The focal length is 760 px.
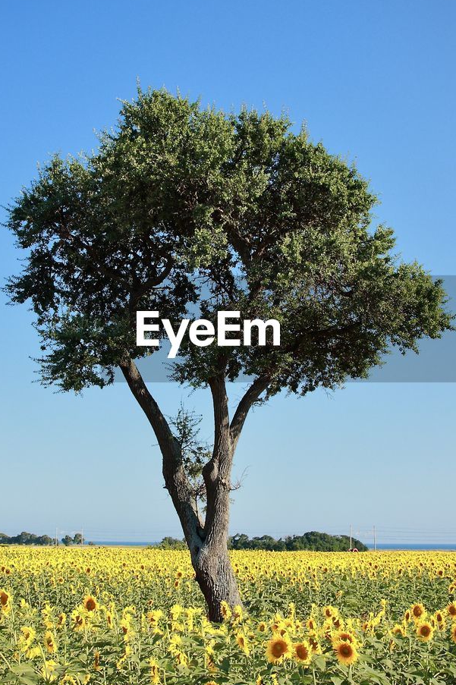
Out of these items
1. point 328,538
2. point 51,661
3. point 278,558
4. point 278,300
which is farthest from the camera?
point 328,538

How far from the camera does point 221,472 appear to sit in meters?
13.3

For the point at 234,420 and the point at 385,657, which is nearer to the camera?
the point at 385,657

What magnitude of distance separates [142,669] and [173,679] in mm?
252

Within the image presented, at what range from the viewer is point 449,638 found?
7.94 m

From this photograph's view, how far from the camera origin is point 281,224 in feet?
46.1

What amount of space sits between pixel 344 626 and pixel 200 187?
8317 millimetres

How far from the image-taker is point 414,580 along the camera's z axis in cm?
1829

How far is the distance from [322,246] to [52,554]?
14.4 m

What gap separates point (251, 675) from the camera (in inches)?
231

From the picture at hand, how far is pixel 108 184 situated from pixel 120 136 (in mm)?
1226

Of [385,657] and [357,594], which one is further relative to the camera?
[357,594]

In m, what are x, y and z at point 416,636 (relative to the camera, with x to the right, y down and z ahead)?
(1.78, 2.78, 7.28)

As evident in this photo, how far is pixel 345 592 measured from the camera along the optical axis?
15.8 metres

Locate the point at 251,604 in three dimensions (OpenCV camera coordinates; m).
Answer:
(0.44, 4.99, 14.53)

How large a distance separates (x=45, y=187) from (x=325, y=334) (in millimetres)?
6138

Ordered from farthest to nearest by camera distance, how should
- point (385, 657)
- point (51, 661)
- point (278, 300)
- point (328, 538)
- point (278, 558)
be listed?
point (328, 538)
point (278, 558)
point (278, 300)
point (385, 657)
point (51, 661)

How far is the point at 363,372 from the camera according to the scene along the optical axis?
1519 cm

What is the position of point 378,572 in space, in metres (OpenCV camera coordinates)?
(3.84, 5.87, 19.64)

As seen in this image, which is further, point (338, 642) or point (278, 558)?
point (278, 558)

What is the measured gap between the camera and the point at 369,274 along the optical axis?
13.3m

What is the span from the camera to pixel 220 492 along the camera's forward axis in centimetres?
1321

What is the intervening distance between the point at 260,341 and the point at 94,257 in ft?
12.9
